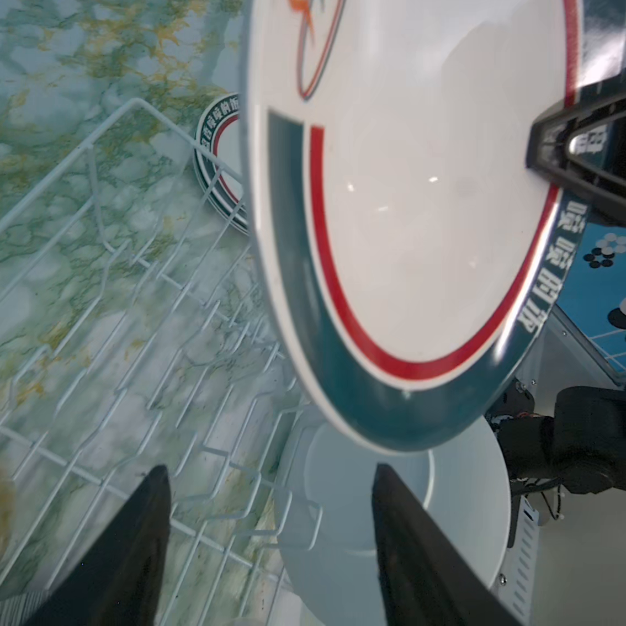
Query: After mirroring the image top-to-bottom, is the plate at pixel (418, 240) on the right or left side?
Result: right
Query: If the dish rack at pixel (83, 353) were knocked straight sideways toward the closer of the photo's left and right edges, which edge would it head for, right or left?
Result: left
